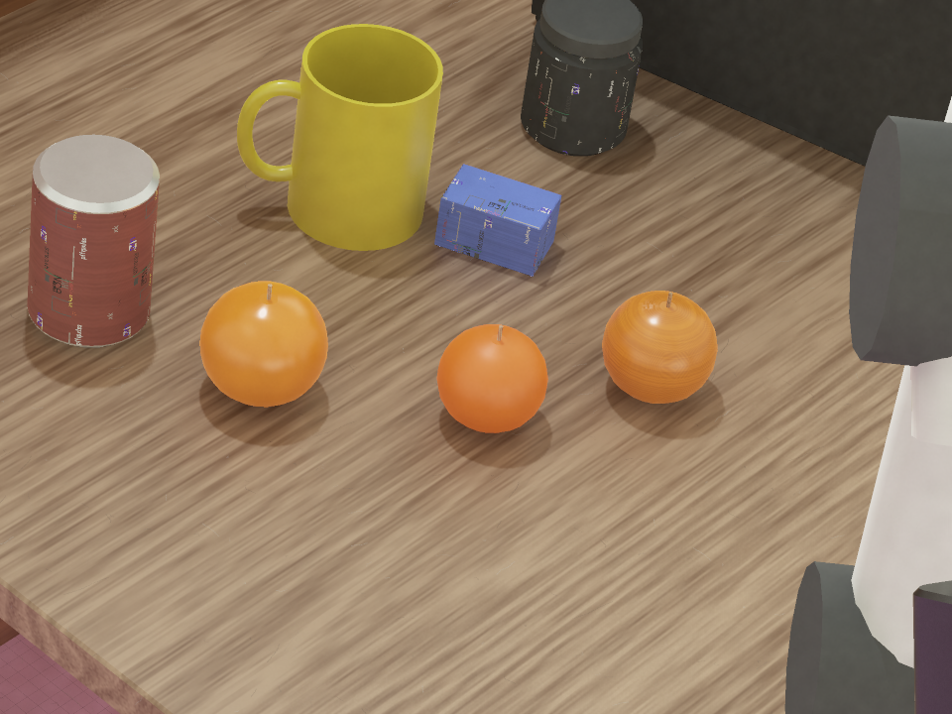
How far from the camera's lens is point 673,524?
6.122ft

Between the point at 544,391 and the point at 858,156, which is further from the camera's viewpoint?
the point at 858,156

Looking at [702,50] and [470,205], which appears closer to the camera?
[470,205]

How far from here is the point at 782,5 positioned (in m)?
2.101

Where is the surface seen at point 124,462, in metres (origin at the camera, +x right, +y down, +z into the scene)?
(-0.203, 0.061, 1.849)

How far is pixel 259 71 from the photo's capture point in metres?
2.158

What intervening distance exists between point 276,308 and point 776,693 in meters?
0.366

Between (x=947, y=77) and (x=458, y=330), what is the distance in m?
0.365

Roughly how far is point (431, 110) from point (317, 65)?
8.4 centimetres

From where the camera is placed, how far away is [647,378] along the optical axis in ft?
6.264

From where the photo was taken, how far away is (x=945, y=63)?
205.7cm

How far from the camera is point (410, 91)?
203.6 centimetres

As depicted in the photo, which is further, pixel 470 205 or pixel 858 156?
pixel 858 156

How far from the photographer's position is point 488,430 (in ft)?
6.194

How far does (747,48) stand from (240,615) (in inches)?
23.67

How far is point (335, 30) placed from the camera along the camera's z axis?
79.08 inches

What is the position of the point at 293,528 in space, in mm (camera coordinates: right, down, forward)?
(-104, 97, 1825)
